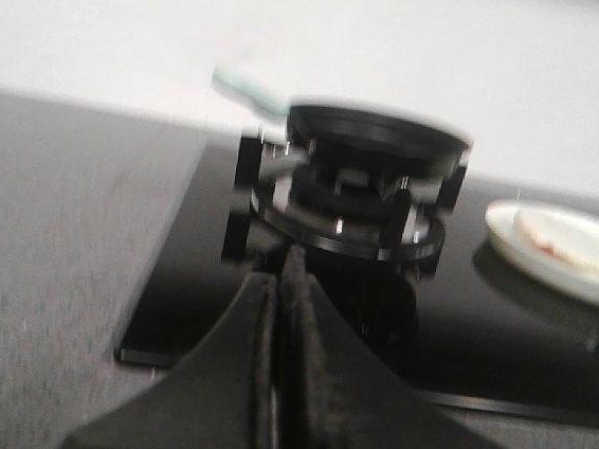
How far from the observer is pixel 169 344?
266 millimetres

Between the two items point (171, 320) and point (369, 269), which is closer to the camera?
point (171, 320)

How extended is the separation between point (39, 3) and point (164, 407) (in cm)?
71.9

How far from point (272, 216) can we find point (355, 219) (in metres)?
0.068

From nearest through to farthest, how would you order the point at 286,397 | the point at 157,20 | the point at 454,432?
1. the point at 454,432
2. the point at 286,397
3. the point at 157,20

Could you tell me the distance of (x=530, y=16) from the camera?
26.84 inches

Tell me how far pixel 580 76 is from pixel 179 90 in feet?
1.810

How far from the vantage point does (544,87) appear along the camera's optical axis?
0.723 metres

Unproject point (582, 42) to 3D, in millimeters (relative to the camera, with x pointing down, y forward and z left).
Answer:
(-245, 701, -381)

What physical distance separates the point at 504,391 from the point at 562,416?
2.9 cm

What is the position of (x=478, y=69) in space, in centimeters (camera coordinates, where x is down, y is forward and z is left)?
(-21.2, 70.7, -24.5)

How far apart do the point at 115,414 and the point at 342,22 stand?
26.69 inches

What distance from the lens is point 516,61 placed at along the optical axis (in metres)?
0.706

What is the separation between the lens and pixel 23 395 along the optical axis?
221mm

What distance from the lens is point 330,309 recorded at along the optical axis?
0.348ft

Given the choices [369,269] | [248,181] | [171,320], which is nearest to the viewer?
[171,320]

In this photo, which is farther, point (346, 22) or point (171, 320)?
point (346, 22)

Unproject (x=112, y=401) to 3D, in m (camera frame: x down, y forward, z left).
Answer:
(0.076, 0.228, 0.081)

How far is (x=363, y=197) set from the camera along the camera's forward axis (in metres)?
0.429

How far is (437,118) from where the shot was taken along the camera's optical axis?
73.2 centimetres

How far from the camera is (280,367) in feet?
0.339

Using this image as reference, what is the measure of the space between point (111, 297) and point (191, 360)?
0.773 ft

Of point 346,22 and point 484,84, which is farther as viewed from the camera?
point 484,84
